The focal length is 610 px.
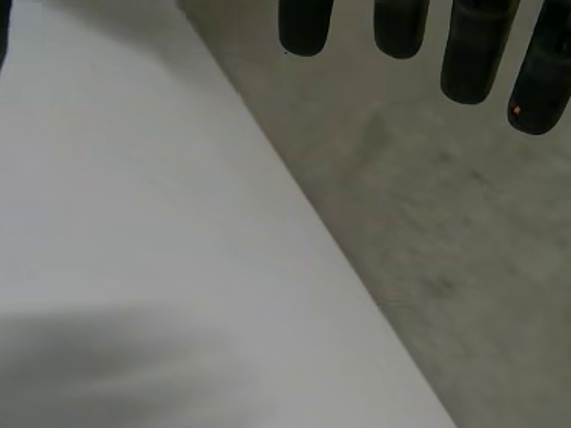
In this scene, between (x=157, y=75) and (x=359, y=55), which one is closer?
(x=157, y=75)

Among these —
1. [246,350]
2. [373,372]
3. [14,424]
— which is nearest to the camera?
[14,424]

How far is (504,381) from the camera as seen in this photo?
0.609 meters

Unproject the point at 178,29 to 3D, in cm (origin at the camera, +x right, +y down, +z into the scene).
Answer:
(-12.7, -21.9, 74.3)

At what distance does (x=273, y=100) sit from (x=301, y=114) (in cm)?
4.2

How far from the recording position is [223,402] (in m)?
0.321

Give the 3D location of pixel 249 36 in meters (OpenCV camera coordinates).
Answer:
(-0.045, -0.220, 0.773)

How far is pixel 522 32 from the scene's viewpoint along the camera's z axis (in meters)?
0.630

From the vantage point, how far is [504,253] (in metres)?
0.621

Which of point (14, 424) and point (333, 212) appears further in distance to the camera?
point (333, 212)

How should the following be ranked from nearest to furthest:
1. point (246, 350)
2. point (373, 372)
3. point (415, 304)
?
1. point (246, 350)
2. point (373, 372)
3. point (415, 304)

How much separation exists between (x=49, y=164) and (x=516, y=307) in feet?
1.550

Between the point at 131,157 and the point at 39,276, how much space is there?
0.162 meters

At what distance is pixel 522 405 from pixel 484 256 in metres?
0.156

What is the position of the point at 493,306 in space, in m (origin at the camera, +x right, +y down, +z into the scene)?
(0.215, 0.096, 0.620)

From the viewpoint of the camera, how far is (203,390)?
315 mm

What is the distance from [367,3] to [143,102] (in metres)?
0.324

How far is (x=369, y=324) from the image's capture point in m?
0.604

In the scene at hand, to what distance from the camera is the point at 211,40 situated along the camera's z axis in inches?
31.35

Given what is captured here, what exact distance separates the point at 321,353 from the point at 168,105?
0.257 meters

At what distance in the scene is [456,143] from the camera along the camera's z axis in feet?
2.138

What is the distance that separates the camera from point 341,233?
69.9 centimetres
